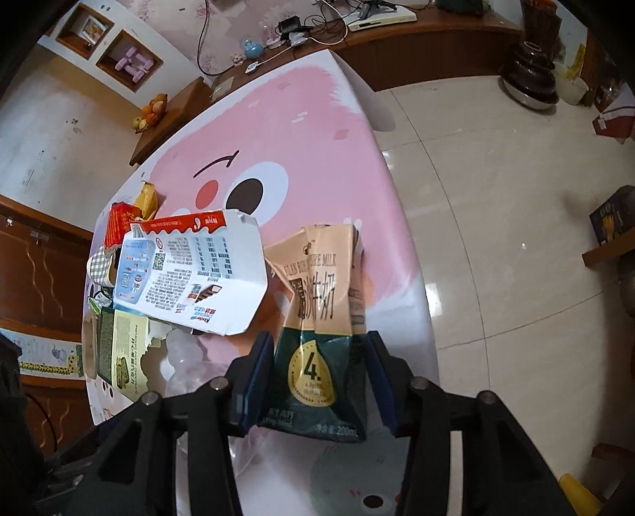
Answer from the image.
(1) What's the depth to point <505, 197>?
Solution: Around 0.652 m.
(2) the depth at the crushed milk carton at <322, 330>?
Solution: Around 0.101 m.
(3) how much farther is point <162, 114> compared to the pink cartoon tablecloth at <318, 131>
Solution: Around 0.688 m.
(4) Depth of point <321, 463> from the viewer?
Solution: Around 0.120 m.
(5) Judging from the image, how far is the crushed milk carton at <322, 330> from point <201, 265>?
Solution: Around 0.096 m.
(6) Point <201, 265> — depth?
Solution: Around 0.147 m.
